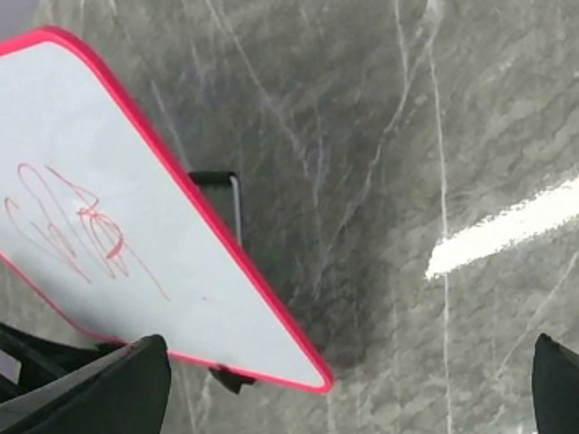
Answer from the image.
How far is the board at (80, 196) from me, looking through this camera in centimeters? -> 42.2 cm
How far is the spot at pixel (423, 79) from me, looking through this camera in centimeters? -> 39.6 cm
How far is the spot at pixel (468, 115) from me, looking through this camera in centimeters? -> 37.5 cm
How far is the spot at pixel (30, 411) from me, looking through this camera in centimeters? -> 10.0 cm
